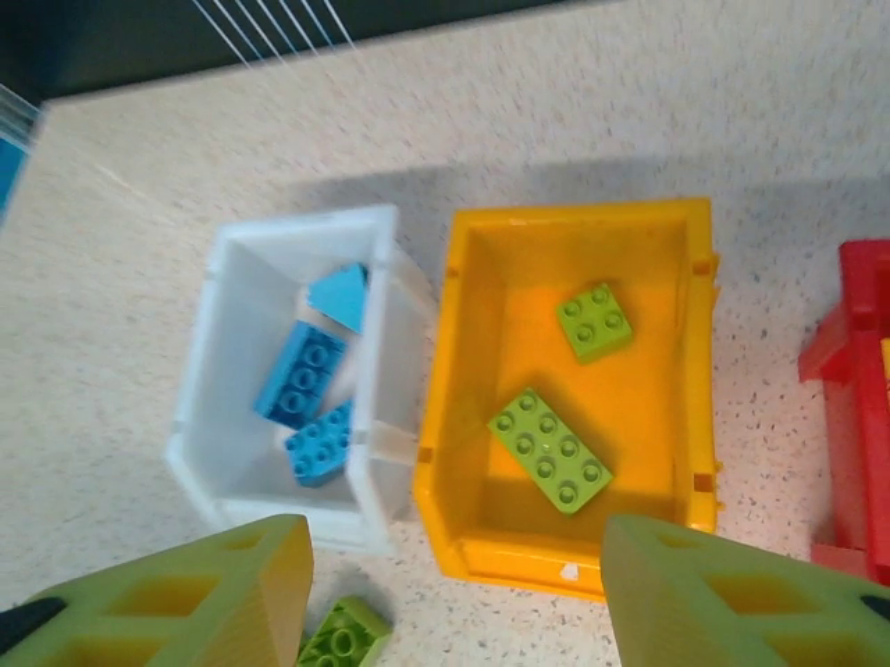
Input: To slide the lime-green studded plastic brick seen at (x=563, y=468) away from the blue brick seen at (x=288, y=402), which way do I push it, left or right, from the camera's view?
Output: Right
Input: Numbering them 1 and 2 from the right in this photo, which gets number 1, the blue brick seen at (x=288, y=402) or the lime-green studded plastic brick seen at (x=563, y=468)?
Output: The lime-green studded plastic brick
